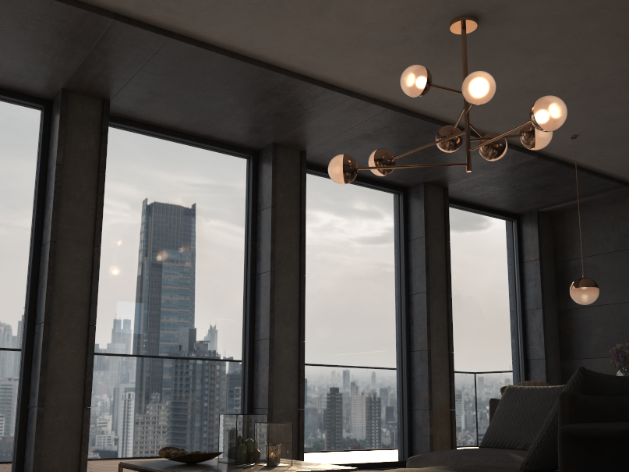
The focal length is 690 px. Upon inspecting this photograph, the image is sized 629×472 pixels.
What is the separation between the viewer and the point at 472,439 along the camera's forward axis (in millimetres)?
7585

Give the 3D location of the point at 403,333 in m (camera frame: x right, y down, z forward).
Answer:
(0.94, 1.03, 7.27)

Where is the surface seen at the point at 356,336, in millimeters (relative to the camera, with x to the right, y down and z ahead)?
(424, 1015, 6905)

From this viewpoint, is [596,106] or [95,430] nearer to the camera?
[95,430]

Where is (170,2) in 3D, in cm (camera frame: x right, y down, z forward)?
(-89, -143, 430)

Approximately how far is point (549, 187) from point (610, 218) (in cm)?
100

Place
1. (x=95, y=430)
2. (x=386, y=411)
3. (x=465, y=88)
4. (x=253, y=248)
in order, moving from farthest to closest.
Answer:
(x=386, y=411)
(x=253, y=248)
(x=95, y=430)
(x=465, y=88)

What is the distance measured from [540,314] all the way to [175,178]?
4718 mm

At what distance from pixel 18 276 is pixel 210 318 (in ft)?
5.38

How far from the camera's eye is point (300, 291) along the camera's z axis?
6.26 metres

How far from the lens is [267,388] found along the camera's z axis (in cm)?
586

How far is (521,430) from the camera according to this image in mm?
4100

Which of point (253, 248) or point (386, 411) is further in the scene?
point (386, 411)

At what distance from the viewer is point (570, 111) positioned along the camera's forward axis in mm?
5867

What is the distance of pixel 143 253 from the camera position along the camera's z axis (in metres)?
5.75

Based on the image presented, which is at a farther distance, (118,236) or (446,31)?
(118,236)

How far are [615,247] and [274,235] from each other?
13.8 ft

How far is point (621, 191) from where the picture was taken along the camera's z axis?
780 cm

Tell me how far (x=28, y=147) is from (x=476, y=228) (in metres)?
5.12

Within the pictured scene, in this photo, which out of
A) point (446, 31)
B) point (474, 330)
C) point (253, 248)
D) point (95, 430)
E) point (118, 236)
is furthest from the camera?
point (474, 330)

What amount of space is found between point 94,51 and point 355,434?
13.7ft

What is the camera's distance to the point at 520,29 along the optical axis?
4.62m

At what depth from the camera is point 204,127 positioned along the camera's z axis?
605cm
